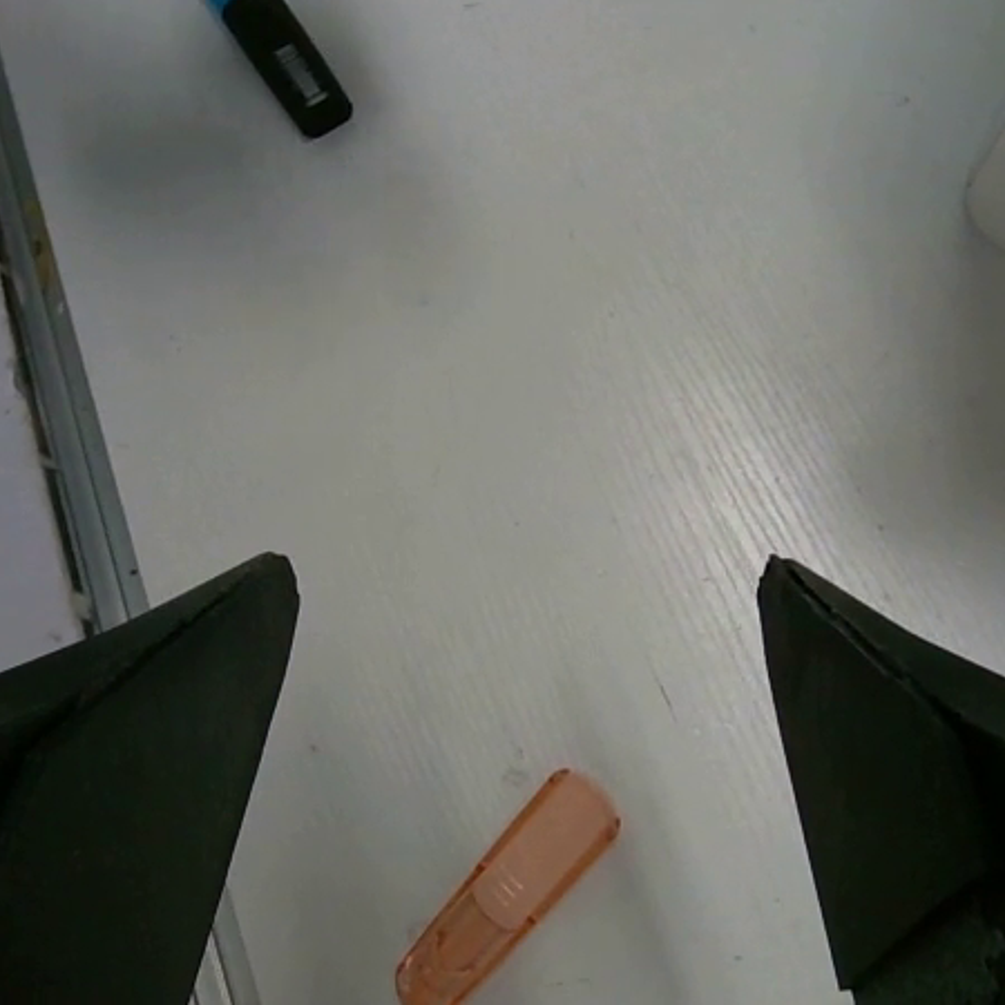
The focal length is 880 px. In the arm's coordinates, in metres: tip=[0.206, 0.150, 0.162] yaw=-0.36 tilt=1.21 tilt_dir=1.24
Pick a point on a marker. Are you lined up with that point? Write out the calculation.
Marker: at (257, 16)
Going straight down, the gripper lands at: (578, 676)
Error right in the image ≈ -0.137 m
Error up in the image ≈ 0.272 m
Image right, in the arm's axes = (cos(yaw), sin(yaw)) = (cos(-0.36), sin(-0.36)) = (0.936, -0.352)
Image up, in the arm's axes = (-sin(yaw), cos(yaw)) = (0.352, 0.936)
Move = error right × image right + error up × image up = -0.137 × (0.936, -0.352) + 0.272 × (0.352, 0.936) = (-0.032, 0.303) m
New position = tip + move = (0.206, 0.150) + (-0.032, 0.303) = (0.174, 0.453) m
Length of the move = √((-0.032)² + 0.303²) = 0.305 m
Lined up (within 0.02 m)? 0.305 ≥ 0.02, so no
